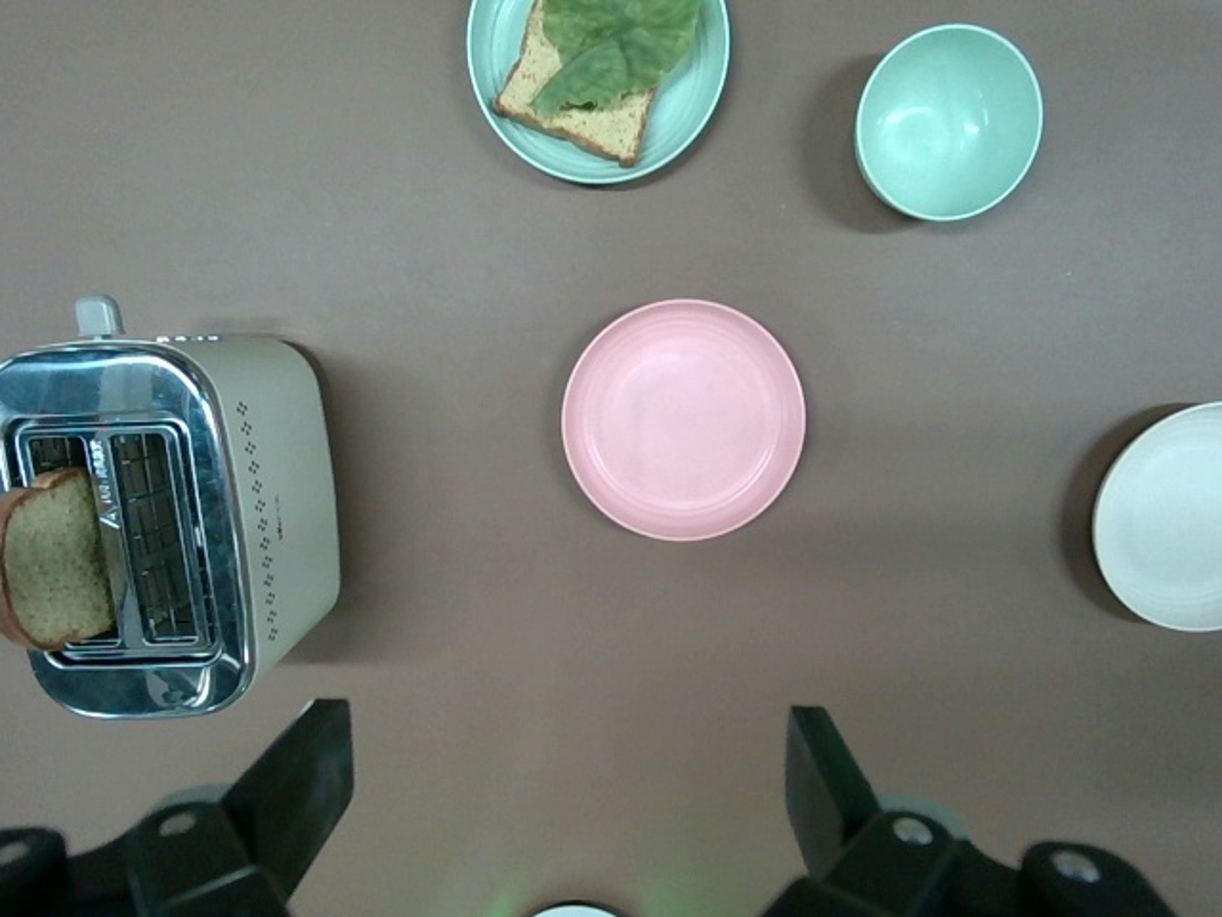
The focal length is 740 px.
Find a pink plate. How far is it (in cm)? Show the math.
Location: (682, 419)
Edges: (562, 420), (806, 420)
Size in pixels = 806 - 562 = 244 px
Physical size ≈ 20.2 cm
Depth = focal length × physical size / size in pixels = 740 × 20.2 / 244 = 61.3 cm
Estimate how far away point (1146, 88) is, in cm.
57.9
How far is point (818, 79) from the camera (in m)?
0.581
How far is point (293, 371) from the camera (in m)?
0.579
